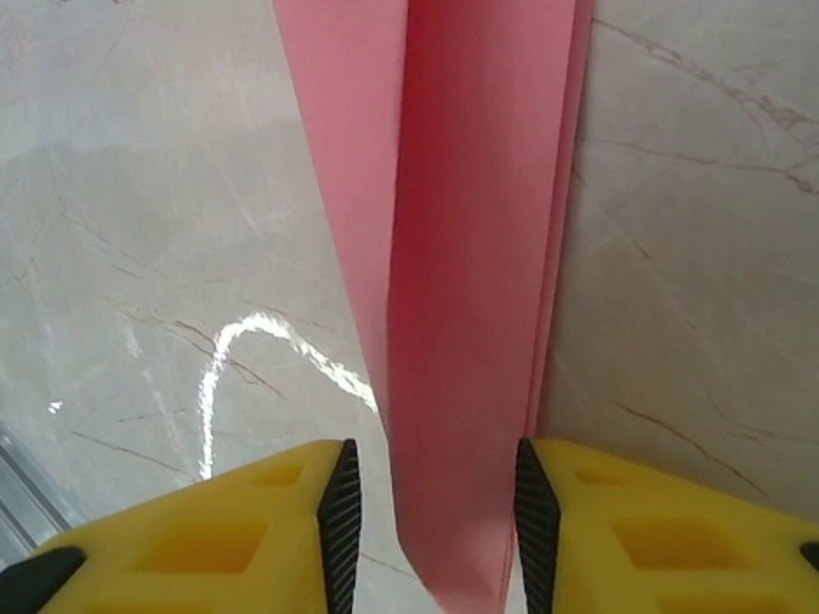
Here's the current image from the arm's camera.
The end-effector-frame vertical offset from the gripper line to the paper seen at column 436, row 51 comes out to 0.052 m up.
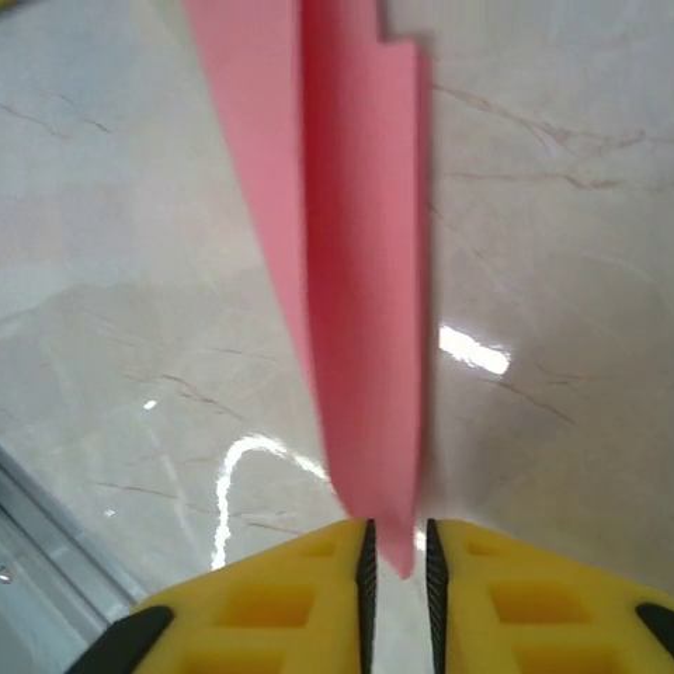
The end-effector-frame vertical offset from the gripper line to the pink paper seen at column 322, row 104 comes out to 0.067 m up.
